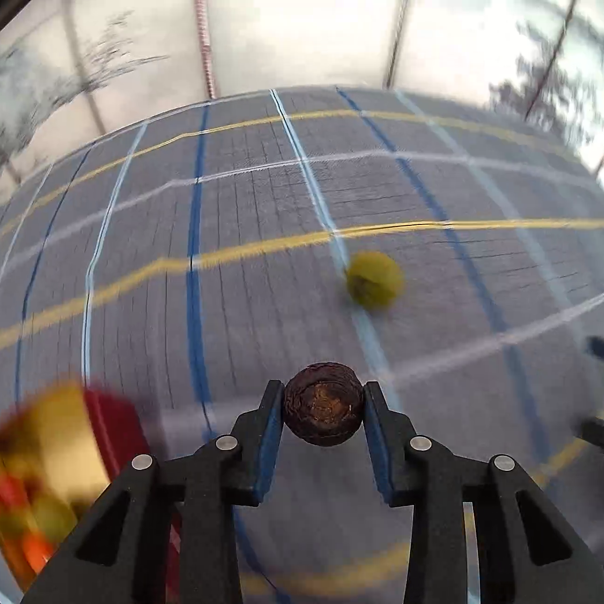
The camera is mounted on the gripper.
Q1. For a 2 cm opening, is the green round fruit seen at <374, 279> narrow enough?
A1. No

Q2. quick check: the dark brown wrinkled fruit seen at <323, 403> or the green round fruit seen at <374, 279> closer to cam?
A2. The dark brown wrinkled fruit

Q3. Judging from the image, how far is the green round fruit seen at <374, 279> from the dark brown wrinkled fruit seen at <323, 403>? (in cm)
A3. About 8.3 cm

